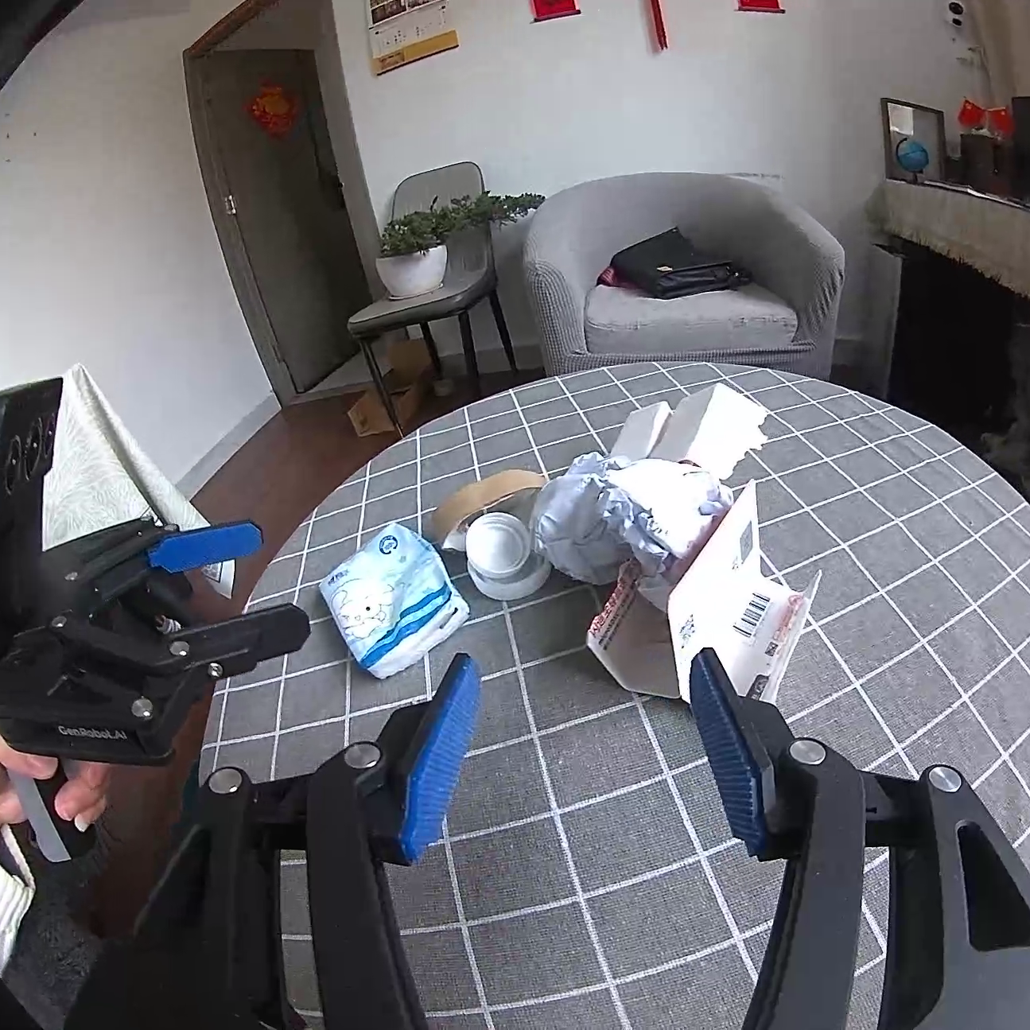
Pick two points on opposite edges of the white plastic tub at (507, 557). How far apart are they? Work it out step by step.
True size ~ 4.5 cm
Opposite edges: (478, 518), (526, 597)
Apparent size = sqrt((526 - 478)**2 + (597 - 518)**2) = 92 px
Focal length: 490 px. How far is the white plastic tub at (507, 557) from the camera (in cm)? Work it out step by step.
Depth = focal length * true size / apparent size = 490 * 4.5 / 92 = 24.0 cm
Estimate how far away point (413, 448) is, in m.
0.347
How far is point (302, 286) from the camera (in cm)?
200.7
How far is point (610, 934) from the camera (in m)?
0.112
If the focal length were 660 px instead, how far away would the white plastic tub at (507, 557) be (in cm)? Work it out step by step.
Depth = focal length * true size / apparent size = 660 * 4.5 / 92 = 32.3 cm
